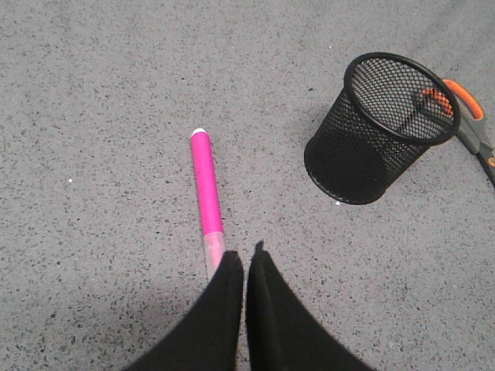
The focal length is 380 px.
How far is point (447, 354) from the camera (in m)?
0.281
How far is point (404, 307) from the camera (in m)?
0.293
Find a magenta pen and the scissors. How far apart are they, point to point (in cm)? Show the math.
Magenta pen: pixel (213, 241), depth: about 27.2 cm
Scissors: pixel (472, 133), depth: about 40.9 cm
Gap in the image plane: about 27.8 cm
Depth gap = 40.9 - 27.2 = 13.7 cm
Total distance = sqrt(gap in the image plane^2 + depth gap^2) = sqrt(27.8^2 + 13.7^2) = 31.0 cm
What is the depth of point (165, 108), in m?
0.345
